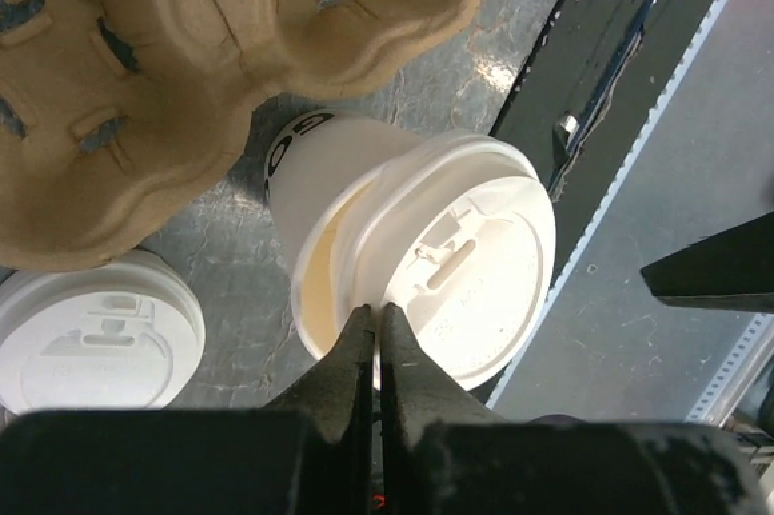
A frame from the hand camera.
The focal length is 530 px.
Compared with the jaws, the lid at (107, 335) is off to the left.
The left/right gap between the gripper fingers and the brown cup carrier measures 0.10 m to the left.
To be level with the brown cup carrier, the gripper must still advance 0.10 m.
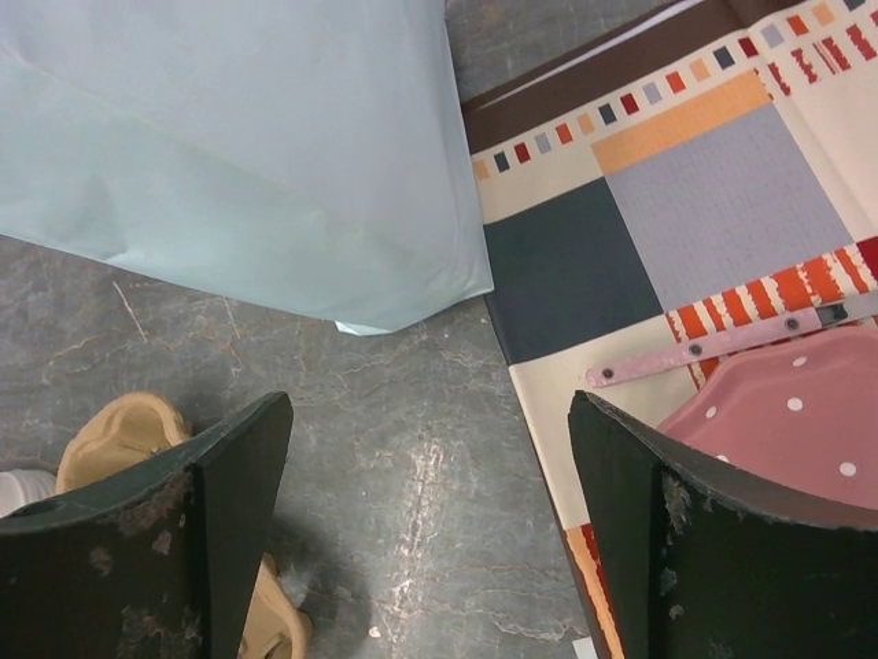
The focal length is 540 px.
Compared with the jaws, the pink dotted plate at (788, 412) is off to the right.
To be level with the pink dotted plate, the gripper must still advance 0.05 m.
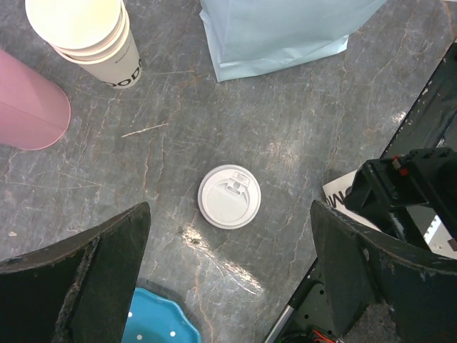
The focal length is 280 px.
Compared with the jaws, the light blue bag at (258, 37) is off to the right.
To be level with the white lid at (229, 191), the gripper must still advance 0.15 m.
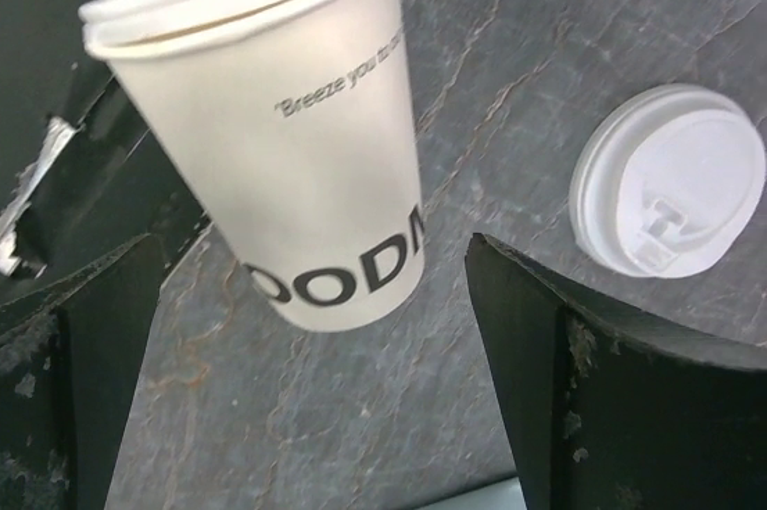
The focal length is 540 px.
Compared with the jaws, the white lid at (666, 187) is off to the right.
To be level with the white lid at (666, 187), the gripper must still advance 0.07 m.
